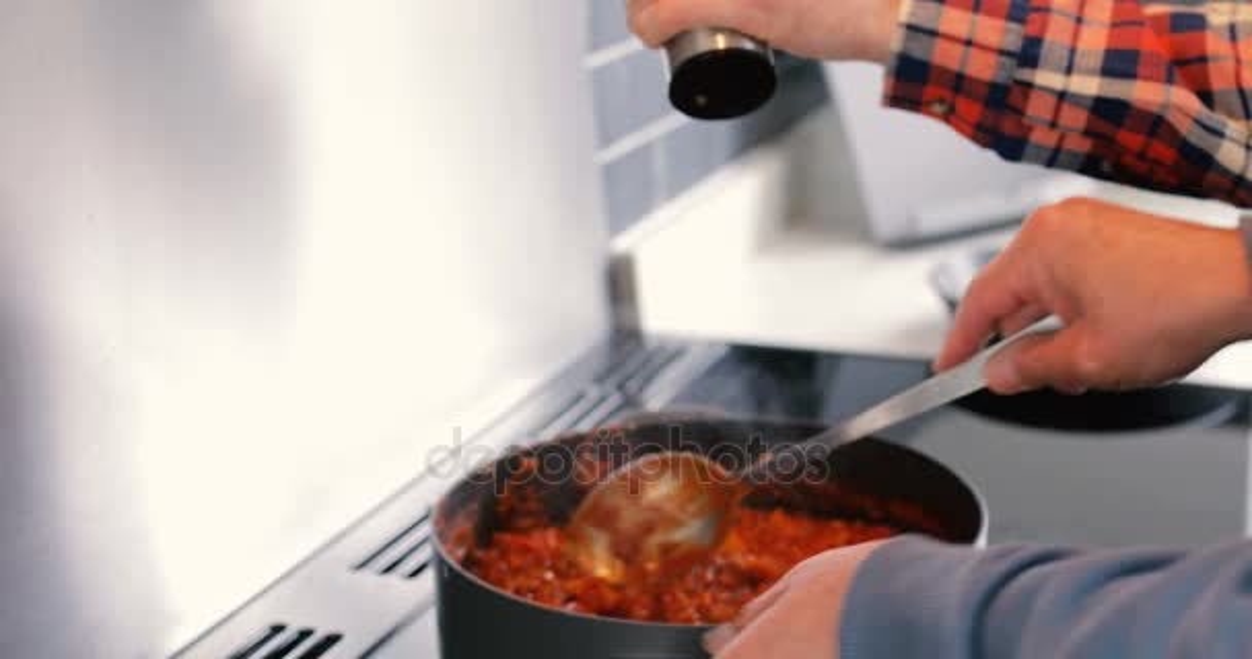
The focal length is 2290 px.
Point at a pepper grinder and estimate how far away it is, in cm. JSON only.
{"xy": [719, 73], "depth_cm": 106.3}
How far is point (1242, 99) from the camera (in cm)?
122.8
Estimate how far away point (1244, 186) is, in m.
1.23
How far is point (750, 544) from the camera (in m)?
1.23
